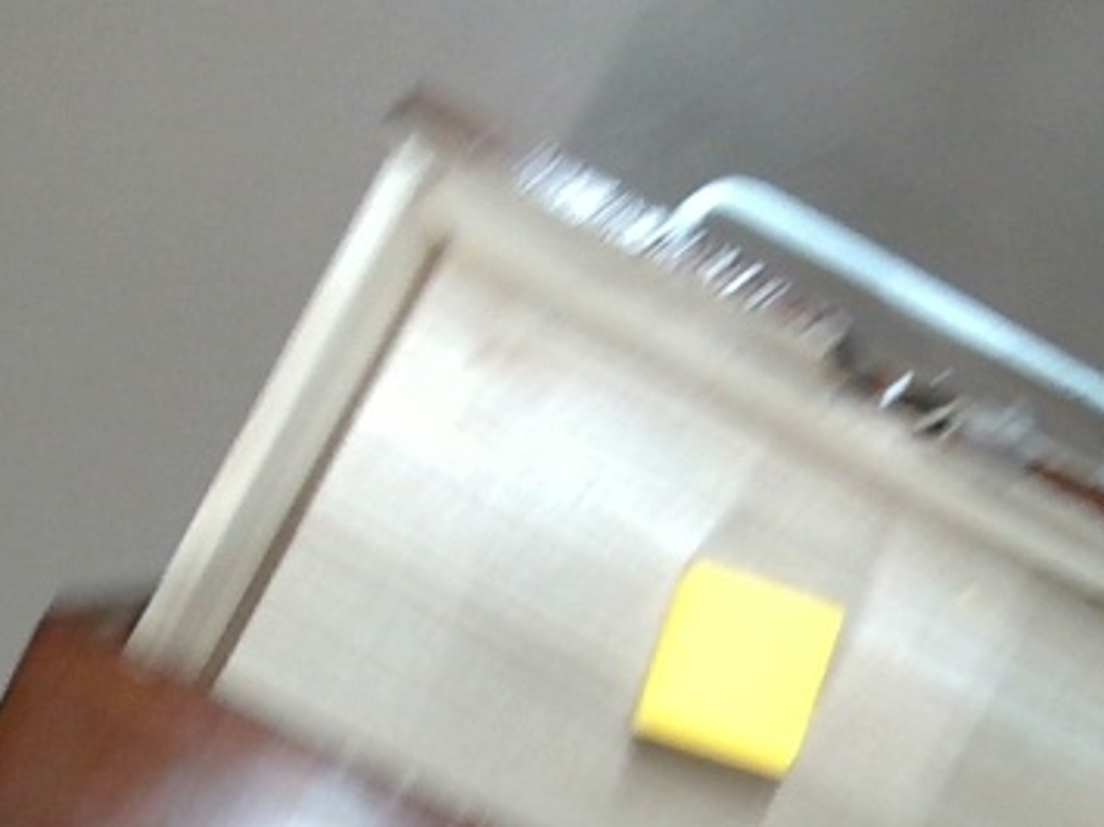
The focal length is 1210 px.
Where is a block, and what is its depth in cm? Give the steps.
Pixel: (738, 669)
Edges: (709, 759), (767, 579)
Size in pixels = √((767 - 709)² + (759 - 579)²) = 189 px
Actual size ≈ 5.8 cm
Depth = focal length × actual size / size in pixels = 1210 × 5.8 / 189 = 37.1 cm
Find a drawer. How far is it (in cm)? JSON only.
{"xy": [496, 523], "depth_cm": 40.1}
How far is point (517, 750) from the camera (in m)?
0.405
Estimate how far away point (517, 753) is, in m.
0.405
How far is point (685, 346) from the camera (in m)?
0.386
